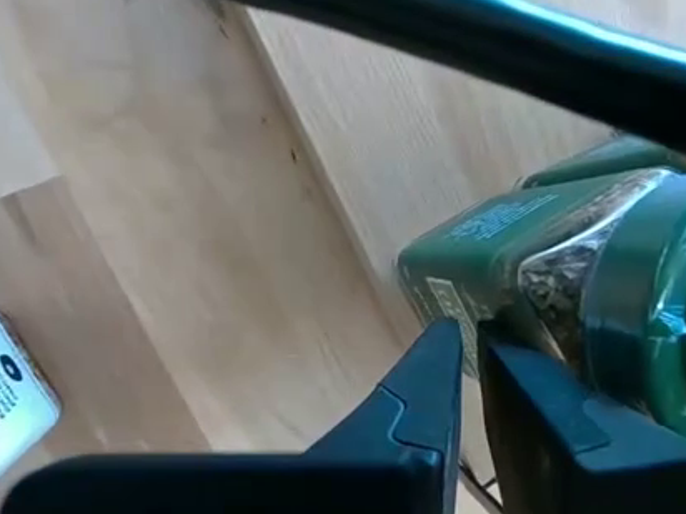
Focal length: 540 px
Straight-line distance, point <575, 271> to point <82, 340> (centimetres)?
16.7
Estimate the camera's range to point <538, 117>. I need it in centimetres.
17.6
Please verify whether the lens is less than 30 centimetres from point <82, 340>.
yes
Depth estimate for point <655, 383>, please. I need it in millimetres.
73
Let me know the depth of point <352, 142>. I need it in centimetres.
16.5
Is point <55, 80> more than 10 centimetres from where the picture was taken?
yes
